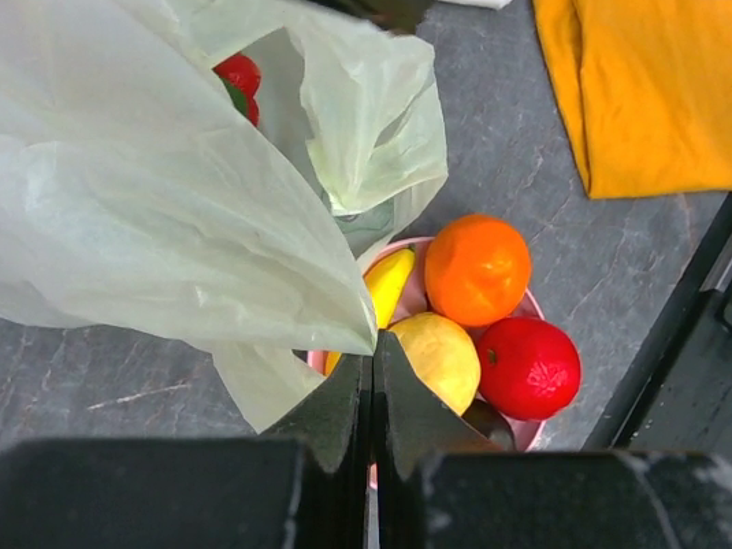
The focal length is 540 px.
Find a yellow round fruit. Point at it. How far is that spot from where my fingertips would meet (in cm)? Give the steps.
Where the fingertips would meet: at (373, 344), depth ≈ 14.9 cm
Yellow round fruit: at (441, 351), depth ≈ 36.1 cm
Ahead = object depth - fingertip depth = 36.1 - 14.9 = 21.2 cm
Right of the fingertips ≈ 4.3 cm
Down from the fingertips ≈ 3.1 cm
Total distance = sqrt(ahead^2 + right^2 + down^2) = sqrt(21.2^2 + 4.3^2 + 3.1^2) = 21.9 cm
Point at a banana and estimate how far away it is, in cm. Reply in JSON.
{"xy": [386, 281], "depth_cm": 39.8}
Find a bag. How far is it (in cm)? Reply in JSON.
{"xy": [108, 192], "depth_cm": 14.8}
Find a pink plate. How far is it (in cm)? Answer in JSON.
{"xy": [413, 301], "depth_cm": 42.2}
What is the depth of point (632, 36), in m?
0.523
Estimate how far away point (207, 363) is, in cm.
39.1
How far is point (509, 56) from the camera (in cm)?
49.8
